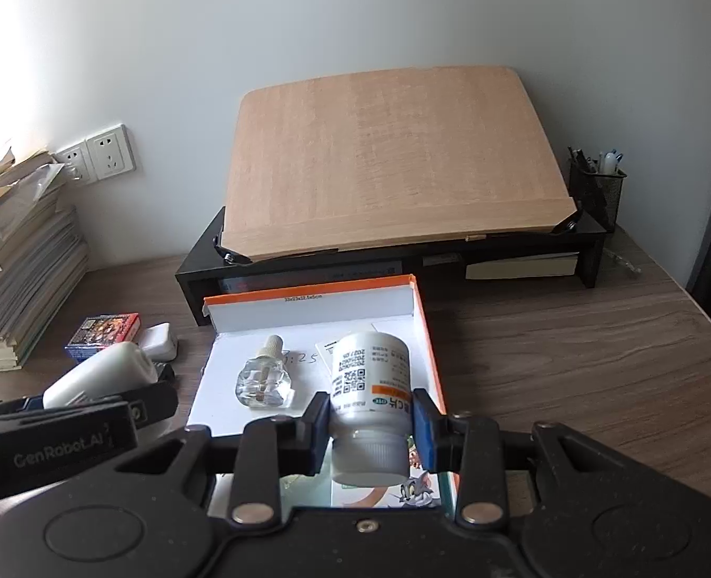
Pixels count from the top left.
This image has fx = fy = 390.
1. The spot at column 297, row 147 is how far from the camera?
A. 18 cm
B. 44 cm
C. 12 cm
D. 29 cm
B. 44 cm
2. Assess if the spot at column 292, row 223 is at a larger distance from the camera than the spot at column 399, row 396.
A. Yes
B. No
A. Yes
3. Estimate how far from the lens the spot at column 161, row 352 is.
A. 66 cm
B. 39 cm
B. 39 cm
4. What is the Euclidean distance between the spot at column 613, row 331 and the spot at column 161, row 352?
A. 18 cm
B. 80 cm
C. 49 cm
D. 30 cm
C. 49 cm
